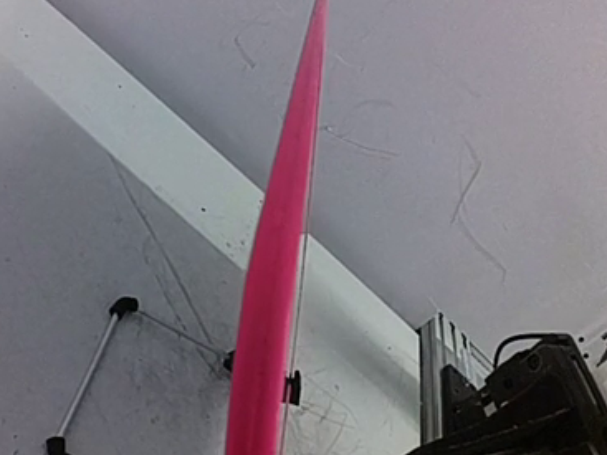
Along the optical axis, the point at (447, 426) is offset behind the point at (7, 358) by thirty-two centimetres.
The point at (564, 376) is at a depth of twenty-three centimetres.
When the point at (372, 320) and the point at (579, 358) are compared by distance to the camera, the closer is the point at (579, 358).
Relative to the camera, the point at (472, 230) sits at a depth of seventy-three centimetres.
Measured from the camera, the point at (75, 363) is thirty-five centimetres away.
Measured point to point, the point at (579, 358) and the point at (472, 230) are fifty centimetres apart.
